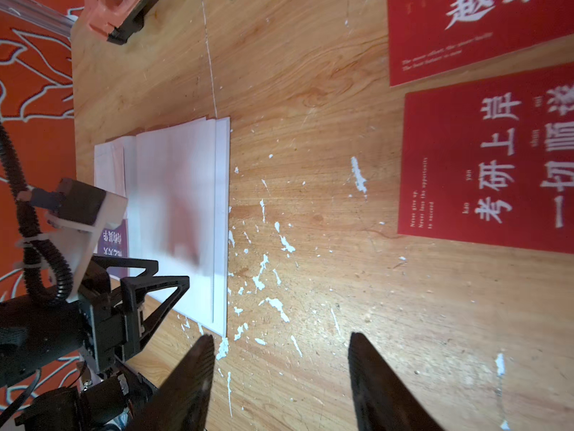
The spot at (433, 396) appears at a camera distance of 167 mm.
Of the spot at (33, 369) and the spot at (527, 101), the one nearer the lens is the spot at (527, 101).
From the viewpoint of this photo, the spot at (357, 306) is 195 mm away.
